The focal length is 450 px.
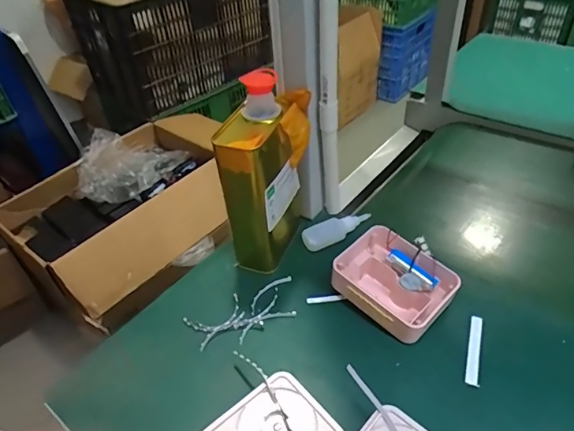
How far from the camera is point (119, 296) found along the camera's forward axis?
4.041ft

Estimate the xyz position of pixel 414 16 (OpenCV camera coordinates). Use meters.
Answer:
(0.589, -0.917, 2.088)

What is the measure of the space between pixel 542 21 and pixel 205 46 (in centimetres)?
179.1

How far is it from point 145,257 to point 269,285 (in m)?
0.843

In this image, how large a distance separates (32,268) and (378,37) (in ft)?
5.660

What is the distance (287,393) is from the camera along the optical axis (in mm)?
436

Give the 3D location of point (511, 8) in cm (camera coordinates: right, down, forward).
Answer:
(116.5, -107.5, 235.2)

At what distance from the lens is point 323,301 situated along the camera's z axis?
560mm

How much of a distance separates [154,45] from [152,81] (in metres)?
0.134

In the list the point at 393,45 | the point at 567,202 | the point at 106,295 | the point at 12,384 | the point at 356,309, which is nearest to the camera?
the point at 356,309

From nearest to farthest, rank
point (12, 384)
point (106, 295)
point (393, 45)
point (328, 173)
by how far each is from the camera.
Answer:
point (328, 173), point (106, 295), point (12, 384), point (393, 45)

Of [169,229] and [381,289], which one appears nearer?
[381,289]

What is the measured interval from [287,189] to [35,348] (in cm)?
133.2

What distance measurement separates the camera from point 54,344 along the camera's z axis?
152.0 centimetres

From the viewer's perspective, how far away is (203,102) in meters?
1.762

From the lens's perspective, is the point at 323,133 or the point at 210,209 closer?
the point at 323,133

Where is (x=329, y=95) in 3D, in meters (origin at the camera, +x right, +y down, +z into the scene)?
(0.052, -0.144, 0.540)

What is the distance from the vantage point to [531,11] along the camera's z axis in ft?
7.616

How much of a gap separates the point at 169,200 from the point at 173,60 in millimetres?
557

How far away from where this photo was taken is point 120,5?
1.537 metres

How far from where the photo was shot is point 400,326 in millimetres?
496

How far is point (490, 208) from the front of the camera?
0.845 meters
